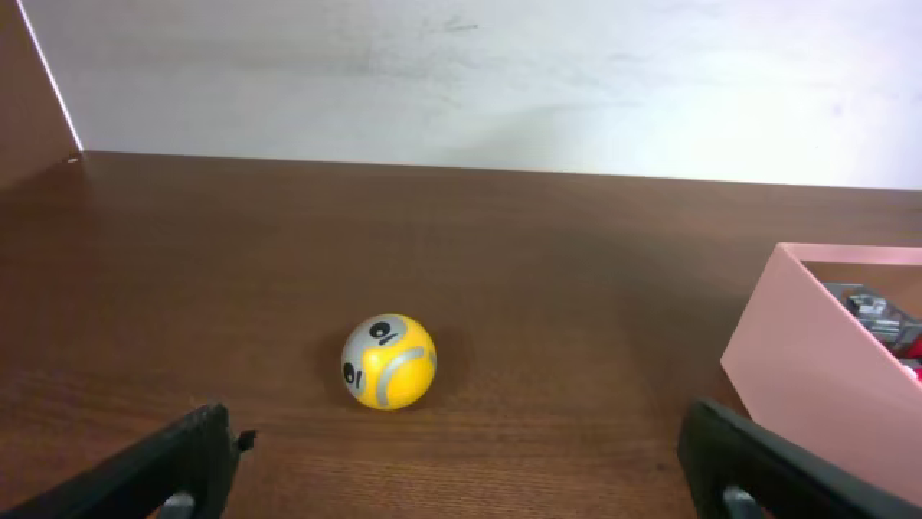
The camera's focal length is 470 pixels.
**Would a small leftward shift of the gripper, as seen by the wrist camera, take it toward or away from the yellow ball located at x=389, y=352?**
Toward

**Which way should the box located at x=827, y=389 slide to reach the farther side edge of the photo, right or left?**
Left

